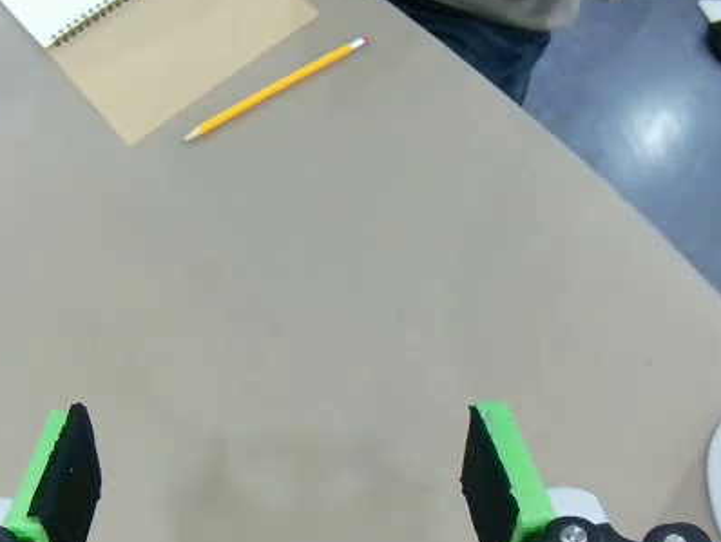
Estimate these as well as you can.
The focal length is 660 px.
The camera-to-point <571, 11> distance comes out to 77.9cm.
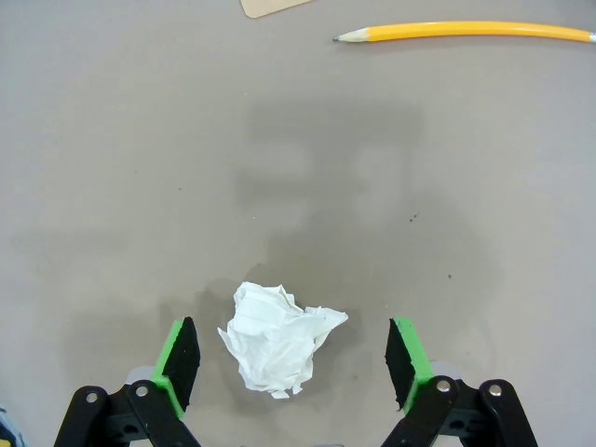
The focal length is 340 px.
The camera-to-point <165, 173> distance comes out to 15.5cm.
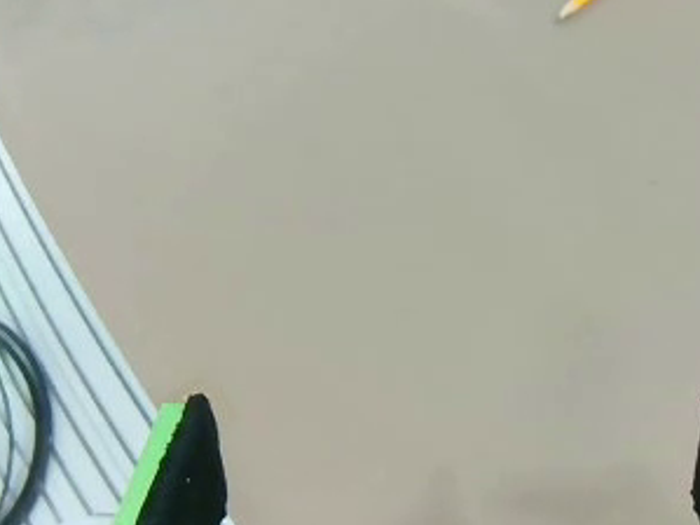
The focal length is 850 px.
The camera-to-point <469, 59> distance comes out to 53.9cm.
